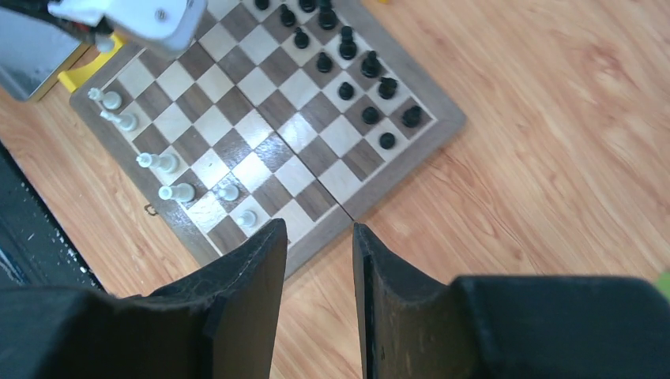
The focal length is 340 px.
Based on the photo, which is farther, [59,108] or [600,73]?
[59,108]

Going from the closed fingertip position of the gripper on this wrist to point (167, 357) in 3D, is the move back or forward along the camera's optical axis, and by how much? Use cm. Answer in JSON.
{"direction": "back", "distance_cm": 9.8}

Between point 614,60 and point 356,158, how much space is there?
0.890ft

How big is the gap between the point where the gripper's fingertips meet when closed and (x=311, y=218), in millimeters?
176

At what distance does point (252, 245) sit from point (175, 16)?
5.78 inches

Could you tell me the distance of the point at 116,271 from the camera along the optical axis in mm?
366

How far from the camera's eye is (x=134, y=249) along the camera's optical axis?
0.365 m

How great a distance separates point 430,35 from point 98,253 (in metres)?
0.423

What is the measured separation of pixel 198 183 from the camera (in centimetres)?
33.5

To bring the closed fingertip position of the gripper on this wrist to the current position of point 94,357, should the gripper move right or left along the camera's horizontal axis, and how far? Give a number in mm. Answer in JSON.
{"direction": "left", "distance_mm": 19}

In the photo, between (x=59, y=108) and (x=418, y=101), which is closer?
(x=418, y=101)

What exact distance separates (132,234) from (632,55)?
54.2cm

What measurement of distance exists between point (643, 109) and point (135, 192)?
52.4 centimetres

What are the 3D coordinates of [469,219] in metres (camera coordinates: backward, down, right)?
(-0.337, 0.032, 0.137)

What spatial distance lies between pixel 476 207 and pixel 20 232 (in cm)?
49.5

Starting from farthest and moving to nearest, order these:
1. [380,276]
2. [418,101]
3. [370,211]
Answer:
[370,211], [418,101], [380,276]

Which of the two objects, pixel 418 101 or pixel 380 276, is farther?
pixel 418 101

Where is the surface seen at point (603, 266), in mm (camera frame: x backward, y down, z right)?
(-325, 77, 263)

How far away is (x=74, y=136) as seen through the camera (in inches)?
14.75

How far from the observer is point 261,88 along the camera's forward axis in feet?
1.088

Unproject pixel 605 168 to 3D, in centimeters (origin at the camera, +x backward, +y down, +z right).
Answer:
(-32.7, -1.8, 26.7)

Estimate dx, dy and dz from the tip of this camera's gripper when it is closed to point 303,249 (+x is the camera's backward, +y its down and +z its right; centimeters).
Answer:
(-17.5, 4.1, -2.1)

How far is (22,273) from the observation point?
0.374 m

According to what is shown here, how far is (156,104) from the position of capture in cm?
34.1

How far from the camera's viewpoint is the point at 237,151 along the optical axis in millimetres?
332

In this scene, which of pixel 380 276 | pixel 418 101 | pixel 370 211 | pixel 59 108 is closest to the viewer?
pixel 380 276

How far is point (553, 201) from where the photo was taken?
331mm
